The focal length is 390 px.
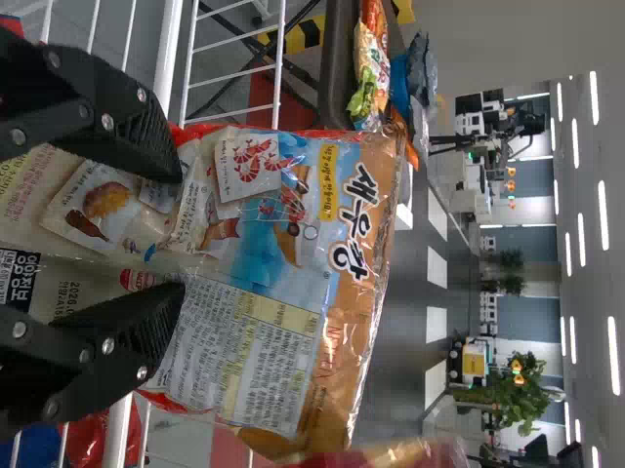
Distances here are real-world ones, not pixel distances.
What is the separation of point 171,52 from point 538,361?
6858 millimetres

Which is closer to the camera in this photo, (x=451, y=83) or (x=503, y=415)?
(x=451, y=83)

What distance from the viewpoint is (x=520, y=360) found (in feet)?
19.300

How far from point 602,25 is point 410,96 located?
1020 millimetres

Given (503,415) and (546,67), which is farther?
(503,415)

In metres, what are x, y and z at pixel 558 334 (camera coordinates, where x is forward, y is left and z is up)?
(5.738, -3.628, -1.560)

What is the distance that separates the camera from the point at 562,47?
1.818 metres

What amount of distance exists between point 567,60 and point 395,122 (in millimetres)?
1144

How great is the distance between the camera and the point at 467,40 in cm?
189.7

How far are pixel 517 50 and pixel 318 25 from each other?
0.988m

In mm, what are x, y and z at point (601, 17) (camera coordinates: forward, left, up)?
(1643, -1220, 927)

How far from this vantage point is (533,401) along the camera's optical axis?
216.68 inches

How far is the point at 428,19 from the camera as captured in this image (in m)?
1.816

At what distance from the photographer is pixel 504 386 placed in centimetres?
564.3

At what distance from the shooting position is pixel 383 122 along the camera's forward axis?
126.5 centimetres

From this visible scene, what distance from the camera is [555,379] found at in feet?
18.748

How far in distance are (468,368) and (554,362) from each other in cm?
126.6

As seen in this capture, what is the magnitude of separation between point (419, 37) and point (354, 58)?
1.574 ft

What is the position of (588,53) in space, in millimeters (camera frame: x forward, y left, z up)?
(1825, -1299, 859)

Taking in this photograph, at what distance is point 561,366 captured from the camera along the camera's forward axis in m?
5.693

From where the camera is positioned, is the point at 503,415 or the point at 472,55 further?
the point at 503,415
